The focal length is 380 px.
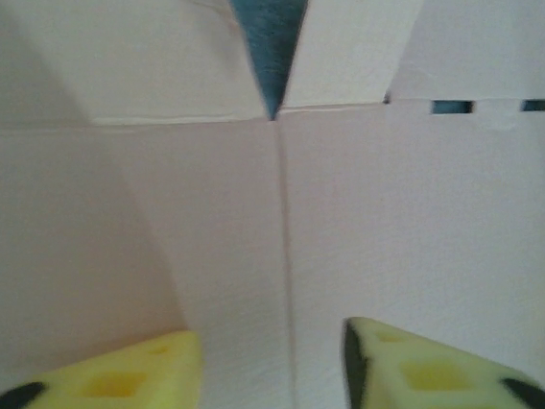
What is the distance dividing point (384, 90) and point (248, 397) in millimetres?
100

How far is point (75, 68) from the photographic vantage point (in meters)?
0.079

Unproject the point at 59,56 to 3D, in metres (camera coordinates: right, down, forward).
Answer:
(-0.045, -0.031, 0.077)

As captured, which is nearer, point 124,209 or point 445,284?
point 124,209

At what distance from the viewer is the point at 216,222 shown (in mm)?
97

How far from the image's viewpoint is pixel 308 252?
0.365 ft

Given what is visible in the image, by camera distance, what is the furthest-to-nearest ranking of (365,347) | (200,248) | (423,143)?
(423,143)
(200,248)
(365,347)

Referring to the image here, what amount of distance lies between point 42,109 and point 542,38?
0.181 m

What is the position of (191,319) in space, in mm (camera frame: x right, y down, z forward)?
(-21, 29, 97)

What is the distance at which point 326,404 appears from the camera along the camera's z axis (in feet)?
0.396

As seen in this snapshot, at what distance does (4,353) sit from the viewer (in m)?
0.079

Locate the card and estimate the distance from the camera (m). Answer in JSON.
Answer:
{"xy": [395, 217], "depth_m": 0.126}

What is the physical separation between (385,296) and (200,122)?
8.3cm

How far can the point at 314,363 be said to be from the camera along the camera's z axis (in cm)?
11.7

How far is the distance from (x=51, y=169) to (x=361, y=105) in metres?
0.085

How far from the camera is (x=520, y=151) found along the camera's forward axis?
15.4cm

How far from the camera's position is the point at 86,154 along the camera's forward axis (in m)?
0.082

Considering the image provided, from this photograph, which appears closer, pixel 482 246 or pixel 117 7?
pixel 117 7
